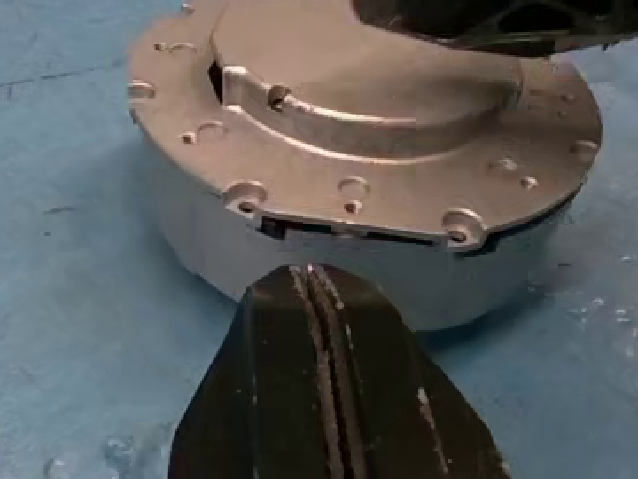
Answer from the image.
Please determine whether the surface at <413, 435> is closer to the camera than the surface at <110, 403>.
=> Yes
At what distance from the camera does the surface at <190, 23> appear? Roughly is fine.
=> 14 centimeters
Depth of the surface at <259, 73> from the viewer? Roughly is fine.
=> 13 centimeters
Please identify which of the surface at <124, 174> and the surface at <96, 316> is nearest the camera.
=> The surface at <96, 316>
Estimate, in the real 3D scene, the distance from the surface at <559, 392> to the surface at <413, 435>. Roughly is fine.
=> 9 centimeters
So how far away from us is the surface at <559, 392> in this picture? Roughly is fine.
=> 14 centimeters
